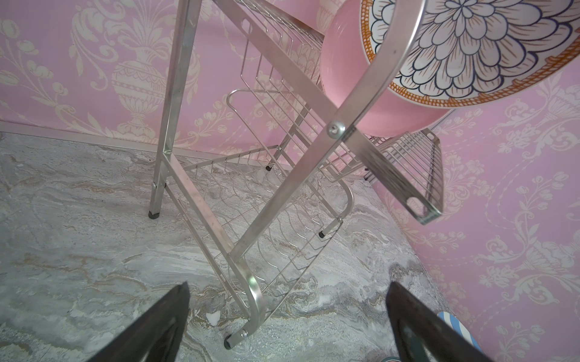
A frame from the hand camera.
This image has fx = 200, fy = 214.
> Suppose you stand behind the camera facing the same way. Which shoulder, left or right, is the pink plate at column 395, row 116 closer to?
right
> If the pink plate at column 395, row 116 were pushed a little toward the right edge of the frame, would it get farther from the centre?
yes
